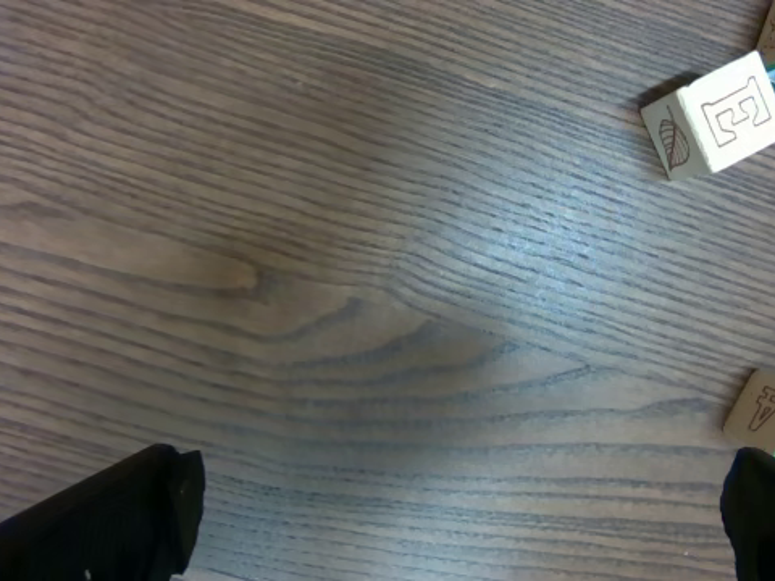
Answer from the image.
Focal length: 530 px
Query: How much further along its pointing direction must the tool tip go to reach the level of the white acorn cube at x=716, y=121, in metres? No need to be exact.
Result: 0.11
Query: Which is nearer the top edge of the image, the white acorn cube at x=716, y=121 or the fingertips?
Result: the white acorn cube at x=716, y=121
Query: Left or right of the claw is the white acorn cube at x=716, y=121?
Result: right
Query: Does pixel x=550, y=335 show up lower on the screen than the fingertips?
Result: no
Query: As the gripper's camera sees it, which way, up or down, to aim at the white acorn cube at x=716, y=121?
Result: up
